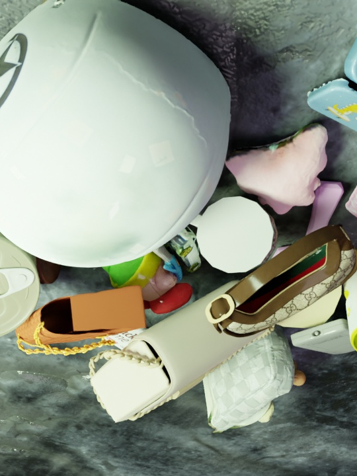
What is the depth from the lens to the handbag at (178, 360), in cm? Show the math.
Edges: (109, 416), (267, 328)
Physical span across the line of sight ~ 22.2 cm
Apparent span = sqrt((267 - 109)**2 + (416 - 328)**2) = 181 px
Focal length ~ 610 px
Depth = focal length * physical span / apparent span = 610 * 22.2 / 181 = 74.8 cm
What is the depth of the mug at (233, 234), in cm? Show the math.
Edges: (196, 234), (276, 234)
Physical span across the line of sight ~ 8.4 cm
Apparent span = 276 - 196 = 80 px
Depth = focal length * physical span / apparent span = 610 * 8.4 / 80 = 64.0 cm
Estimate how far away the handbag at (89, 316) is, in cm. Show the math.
Edges: (15, 334), (144, 312)
Physical span across the line of sight ~ 14.5 cm
Apparent span = sqrt((144 - 15)**2 + (334 - 312)**2) = 131 px
Depth = focal length * physical span / apparent span = 610 * 14.5 / 131 = 67.5 cm
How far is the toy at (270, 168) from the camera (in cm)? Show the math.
Edges: (228, 169), (327, 130)
Physical span across the line of sight ~ 10.6 cm
Apparent span = sqrt((327 - 228)**2 + (169 - 130)**2) = 106 px
Depth = focal length * physical span / apparent span = 610 * 10.6 / 106 = 61.0 cm
